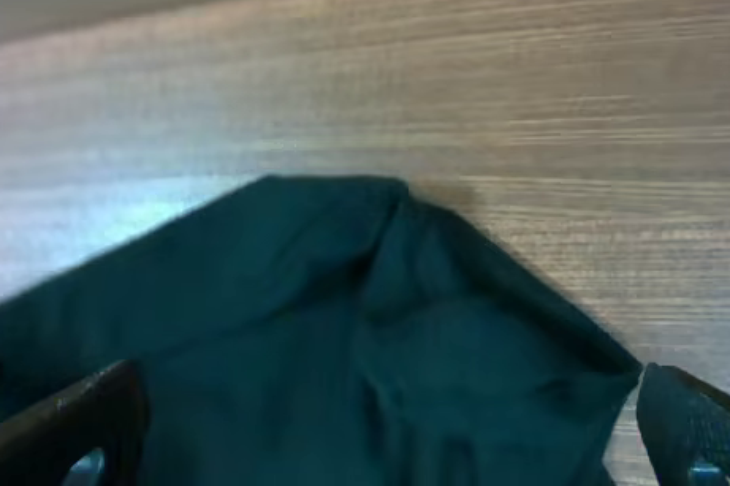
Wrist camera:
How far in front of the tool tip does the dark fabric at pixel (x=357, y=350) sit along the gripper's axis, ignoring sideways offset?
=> 11.6 cm
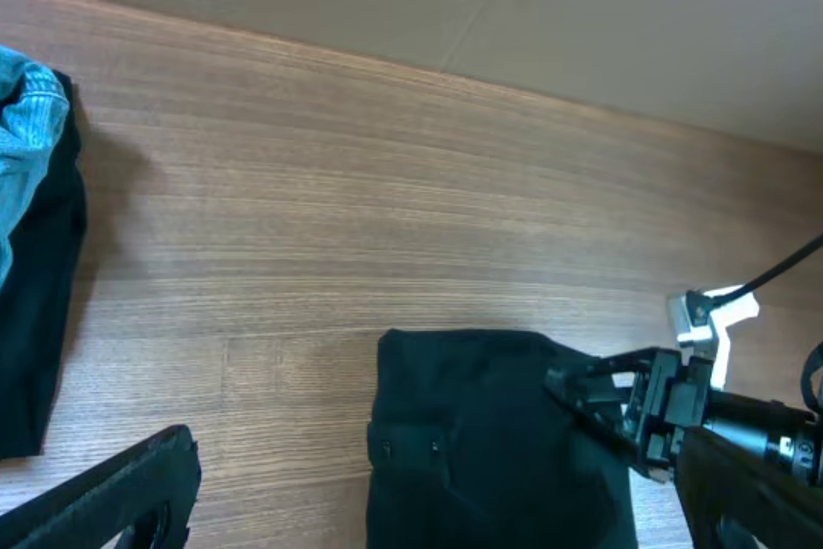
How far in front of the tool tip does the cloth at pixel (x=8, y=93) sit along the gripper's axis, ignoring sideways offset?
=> 21.7 cm
